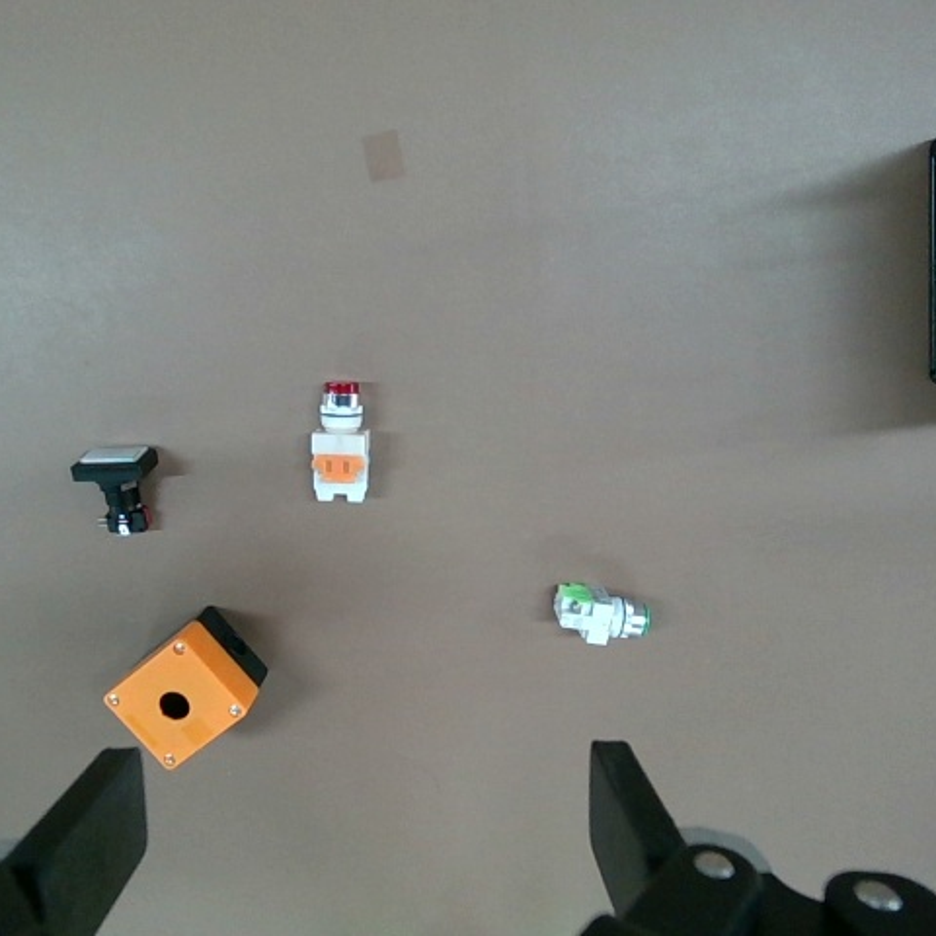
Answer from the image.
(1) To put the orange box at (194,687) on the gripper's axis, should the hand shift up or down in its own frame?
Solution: Down.
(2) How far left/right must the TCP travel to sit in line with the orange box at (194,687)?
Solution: Left: 145 mm.
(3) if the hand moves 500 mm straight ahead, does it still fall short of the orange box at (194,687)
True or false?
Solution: False.
